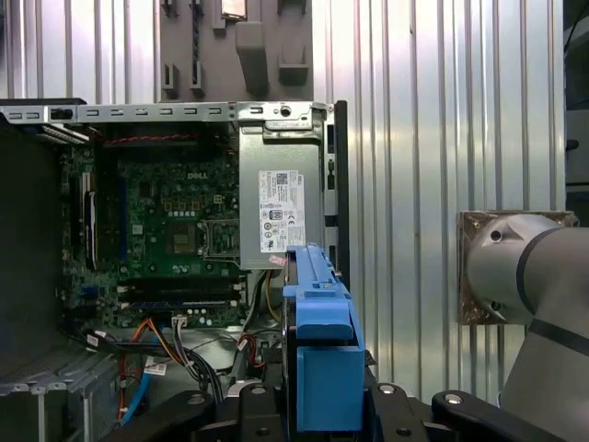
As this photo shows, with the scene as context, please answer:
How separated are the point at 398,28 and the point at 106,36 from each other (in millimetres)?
409

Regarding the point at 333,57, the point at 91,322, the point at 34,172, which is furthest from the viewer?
the point at 333,57

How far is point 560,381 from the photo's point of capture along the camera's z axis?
306 millimetres

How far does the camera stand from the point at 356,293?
20.15 inches

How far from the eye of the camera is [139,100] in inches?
19.77

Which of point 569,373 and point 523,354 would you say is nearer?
point 569,373

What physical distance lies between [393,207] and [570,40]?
1.179 metres

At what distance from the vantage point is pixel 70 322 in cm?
44.8

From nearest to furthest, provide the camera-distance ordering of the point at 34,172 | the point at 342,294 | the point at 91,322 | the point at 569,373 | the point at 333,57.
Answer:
the point at 342,294
the point at 569,373
the point at 34,172
the point at 91,322
the point at 333,57

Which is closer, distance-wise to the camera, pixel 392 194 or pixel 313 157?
pixel 313 157

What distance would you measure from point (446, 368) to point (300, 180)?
1.202ft

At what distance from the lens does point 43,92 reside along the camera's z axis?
1.635 feet

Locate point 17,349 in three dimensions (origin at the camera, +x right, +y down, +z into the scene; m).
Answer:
(-0.290, 0.131, 0.381)

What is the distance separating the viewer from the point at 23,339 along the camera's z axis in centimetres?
39.3

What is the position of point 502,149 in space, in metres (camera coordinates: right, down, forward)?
(0.299, -0.108, 0.517)

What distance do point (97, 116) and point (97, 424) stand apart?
31.0 centimetres

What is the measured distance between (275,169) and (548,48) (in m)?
0.467

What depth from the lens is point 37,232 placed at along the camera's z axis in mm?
427

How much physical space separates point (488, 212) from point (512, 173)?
7.0cm

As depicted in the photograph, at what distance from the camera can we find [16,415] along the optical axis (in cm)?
34.9

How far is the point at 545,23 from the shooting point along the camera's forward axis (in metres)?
0.519

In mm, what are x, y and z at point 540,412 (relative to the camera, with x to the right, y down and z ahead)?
(211, 159, 307)

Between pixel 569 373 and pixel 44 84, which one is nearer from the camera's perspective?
pixel 569 373
